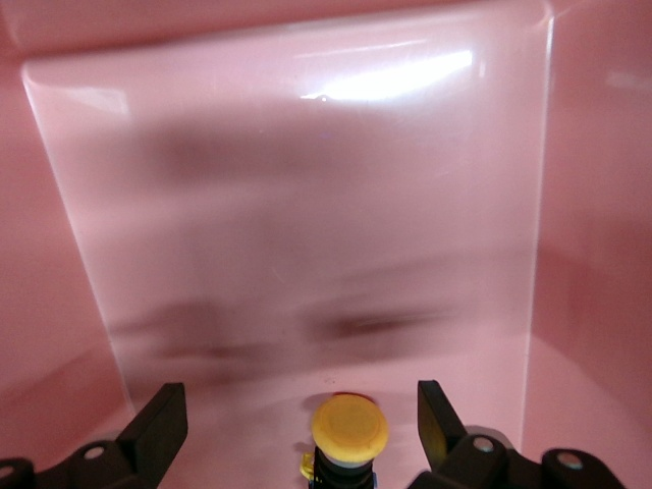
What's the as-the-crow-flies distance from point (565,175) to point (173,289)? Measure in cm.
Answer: The Euclidean distance from point (565,175) to point (173,289) measures 18.6 cm.
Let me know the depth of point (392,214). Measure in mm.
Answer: In camera coordinates, point (392,214) has a depth of 185 mm.
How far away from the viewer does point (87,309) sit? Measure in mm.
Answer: The camera is separated from point (87,309) by 199 mm.
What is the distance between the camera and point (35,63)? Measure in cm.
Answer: Point (35,63) has a depth from the camera of 16.1 cm.
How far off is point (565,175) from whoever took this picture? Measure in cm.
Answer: Point (565,175) sits 15.5 cm from the camera.
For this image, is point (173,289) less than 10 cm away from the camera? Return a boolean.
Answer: False
